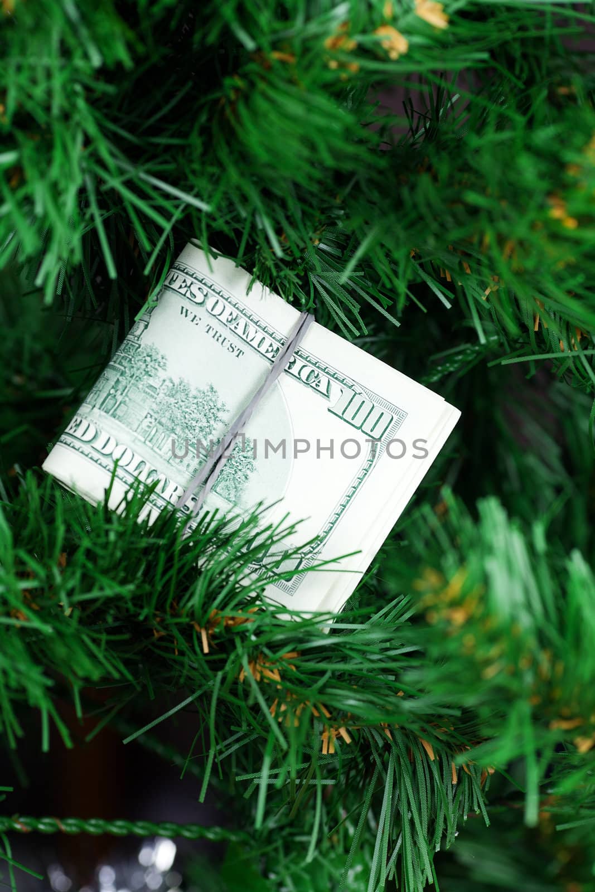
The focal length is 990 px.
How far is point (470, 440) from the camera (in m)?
0.33
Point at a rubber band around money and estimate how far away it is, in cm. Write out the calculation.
Pixel: (240, 423)
Edge pixels: (184, 532), (309, 314)
Apparent span = √((309 − 184)² + (532 − 314)²) = 251 px
True span ≈ 6.2 cm
Distance = focal length × true span / apparent span = 990 × 6.2 / 251 = 24.5 cm
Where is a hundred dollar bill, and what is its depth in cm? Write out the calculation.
Pixel: (290, 437)
Edge pixels: (111, 362), (411, 490)
Apparent span = √((411 − 111)² + (490 − 362)²) = 326 px
True span ≈ 8.1 cm
Distance = focal length × true span / apparent span = 990 × 8.1 / 326 = 24.6 cm
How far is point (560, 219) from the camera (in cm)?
18.7
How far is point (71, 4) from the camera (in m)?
0.19
